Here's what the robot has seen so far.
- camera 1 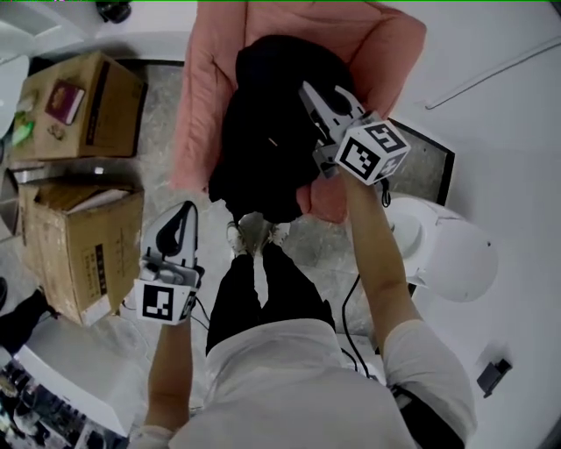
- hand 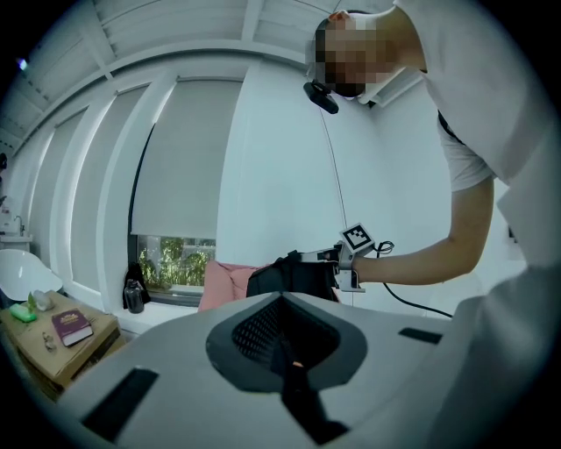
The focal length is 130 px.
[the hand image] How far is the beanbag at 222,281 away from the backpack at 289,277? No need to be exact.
38 cm

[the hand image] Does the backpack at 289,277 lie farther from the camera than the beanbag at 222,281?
no

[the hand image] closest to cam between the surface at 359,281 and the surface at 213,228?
the surface at 359,281

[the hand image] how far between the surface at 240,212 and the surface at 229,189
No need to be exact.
14 cm

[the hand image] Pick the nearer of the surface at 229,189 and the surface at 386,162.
the surface at 229,189

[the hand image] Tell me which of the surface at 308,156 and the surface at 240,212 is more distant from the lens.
the surface at 308,156

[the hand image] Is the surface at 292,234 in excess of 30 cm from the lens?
yes

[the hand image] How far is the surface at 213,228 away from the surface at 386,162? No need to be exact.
178 cm

